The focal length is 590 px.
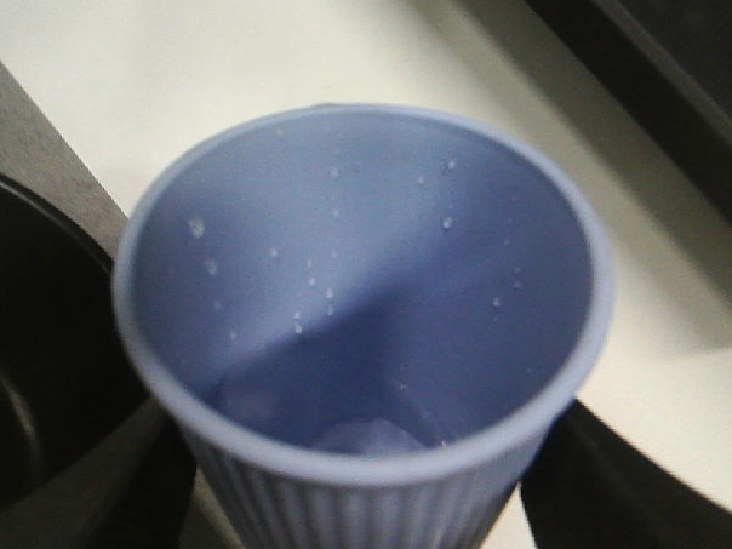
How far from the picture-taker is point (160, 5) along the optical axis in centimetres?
38.4

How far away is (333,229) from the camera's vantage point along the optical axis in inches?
5.13

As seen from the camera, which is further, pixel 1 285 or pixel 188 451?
pixel 1 285

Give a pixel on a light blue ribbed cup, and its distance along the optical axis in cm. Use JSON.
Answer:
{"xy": [361, 290], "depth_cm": 14.4}

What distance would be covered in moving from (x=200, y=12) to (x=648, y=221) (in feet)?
0.975

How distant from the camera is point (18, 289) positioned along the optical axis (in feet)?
0.801

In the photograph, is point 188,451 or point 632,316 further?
point 632,316

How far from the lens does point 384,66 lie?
343 mm

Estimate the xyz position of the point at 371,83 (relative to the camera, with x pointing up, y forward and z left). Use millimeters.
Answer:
(113, 349, -3)

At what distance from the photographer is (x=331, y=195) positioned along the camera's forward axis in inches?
4.92

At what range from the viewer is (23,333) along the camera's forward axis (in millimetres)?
252

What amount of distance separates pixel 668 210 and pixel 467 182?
0.784 feet

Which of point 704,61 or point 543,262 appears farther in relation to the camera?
point 704,61

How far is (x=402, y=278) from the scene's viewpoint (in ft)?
0.456

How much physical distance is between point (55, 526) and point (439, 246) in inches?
3.39

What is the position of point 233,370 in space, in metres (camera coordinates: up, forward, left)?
(-0.022, 0.135, 0.030)

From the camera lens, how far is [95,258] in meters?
0.227

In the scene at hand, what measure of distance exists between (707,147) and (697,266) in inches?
3.55
